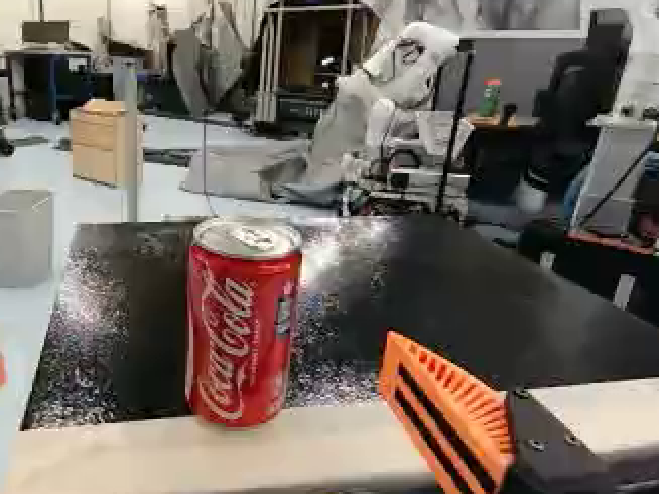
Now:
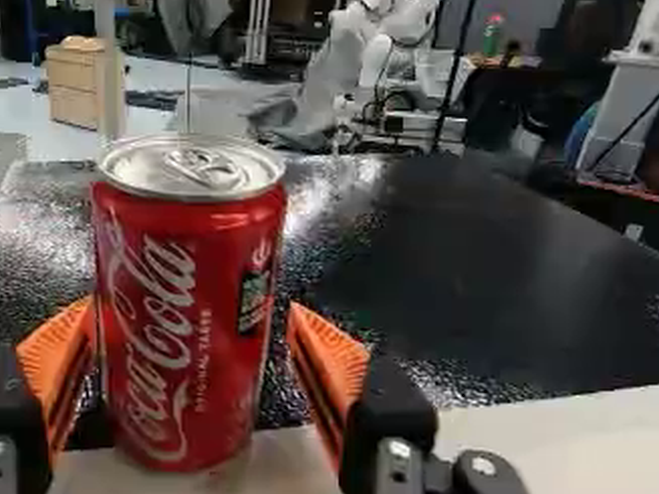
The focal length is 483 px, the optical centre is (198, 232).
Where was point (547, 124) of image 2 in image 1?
[547, 179]
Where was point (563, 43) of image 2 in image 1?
[556, 104]
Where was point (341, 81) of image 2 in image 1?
[348, 140]
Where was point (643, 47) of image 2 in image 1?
[625, 112]
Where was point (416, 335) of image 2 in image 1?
hidden
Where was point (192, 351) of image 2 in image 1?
[249, 345]
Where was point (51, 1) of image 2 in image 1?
[73, 65]
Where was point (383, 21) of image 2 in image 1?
[386, 86]
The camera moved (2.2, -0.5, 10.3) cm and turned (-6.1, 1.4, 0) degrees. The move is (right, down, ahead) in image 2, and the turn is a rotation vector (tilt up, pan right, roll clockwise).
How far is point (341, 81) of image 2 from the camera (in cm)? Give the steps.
In image 1: (348, 140)
Lens distortion: small
With the camera's turn undone = (348, 140) rotated by (6.1, -1.4, 0) degrees = (339, 86)
Disparity in y = 86 − 81 = 5 px, too small to triangulate
Estimated depth ≈ 285.0 cm
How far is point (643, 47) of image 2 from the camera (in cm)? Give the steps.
In image 1: (625, 112)
Lens distortion: too large to triangulate
Estimated depth ≈ 121.1 cm
